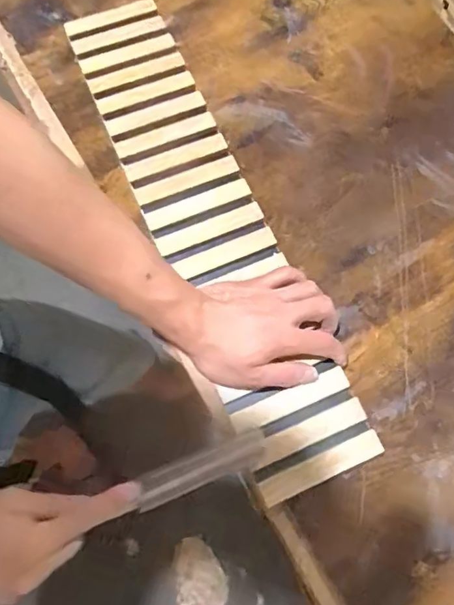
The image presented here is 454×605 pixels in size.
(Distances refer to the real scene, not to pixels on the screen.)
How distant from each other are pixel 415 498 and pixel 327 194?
30.8 cm

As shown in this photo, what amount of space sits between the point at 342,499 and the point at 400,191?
0.320 meters

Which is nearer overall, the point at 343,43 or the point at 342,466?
the point at 342,466

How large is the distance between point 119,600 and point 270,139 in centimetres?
116.0

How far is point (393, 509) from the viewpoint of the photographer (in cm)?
45.3

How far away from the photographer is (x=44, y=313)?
706mm

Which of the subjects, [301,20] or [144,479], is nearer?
[144,479]

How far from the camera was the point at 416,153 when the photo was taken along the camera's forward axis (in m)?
0.561

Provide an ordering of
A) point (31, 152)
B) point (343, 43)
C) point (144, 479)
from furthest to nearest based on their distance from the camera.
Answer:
point (343, 43)
point (144, 479)
point (31, 152)

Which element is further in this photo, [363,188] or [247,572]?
[247,572]

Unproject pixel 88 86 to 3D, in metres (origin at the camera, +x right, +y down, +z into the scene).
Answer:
(-0.160, -0.250, 0.573)

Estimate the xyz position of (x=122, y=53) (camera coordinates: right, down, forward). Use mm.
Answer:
(-122, -293, 580)

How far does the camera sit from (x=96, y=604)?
1.252 metres

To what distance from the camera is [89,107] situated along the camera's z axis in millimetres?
580

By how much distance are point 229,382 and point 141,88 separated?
1.149 feet

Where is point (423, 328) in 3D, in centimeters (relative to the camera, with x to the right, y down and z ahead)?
(19.3, 2.4, 50.0)

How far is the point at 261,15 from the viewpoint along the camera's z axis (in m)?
0.632

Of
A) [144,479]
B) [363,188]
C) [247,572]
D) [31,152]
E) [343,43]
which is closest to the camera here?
[31,152]

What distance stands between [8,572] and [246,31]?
620 mm

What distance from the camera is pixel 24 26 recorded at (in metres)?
0.620

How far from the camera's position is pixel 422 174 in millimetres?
556

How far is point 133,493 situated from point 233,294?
0.185 meters

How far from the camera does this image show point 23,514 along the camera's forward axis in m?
0.393
